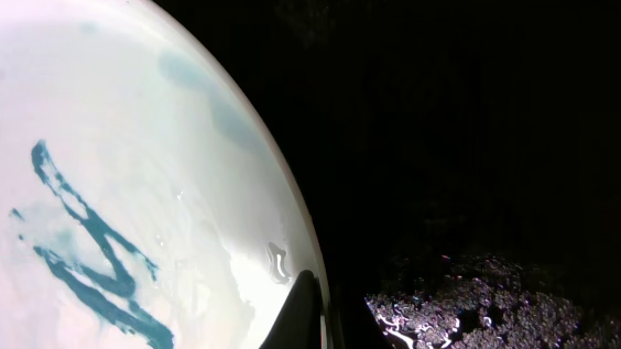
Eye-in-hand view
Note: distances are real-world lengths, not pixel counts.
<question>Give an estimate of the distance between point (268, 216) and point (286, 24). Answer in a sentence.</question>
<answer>My estimate is 50 millimeters.</answer>
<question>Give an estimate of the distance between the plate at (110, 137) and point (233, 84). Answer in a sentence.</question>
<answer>My estimate is 42 millimeters.</answer>
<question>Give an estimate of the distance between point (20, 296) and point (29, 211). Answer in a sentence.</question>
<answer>My estimate is 36 millimeters.</answer>
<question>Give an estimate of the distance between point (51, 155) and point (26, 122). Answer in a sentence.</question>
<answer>My estimate is 13 millimeters.</answer>
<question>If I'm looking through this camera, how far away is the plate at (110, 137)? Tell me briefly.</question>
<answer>104 millimeters or so.</answer>
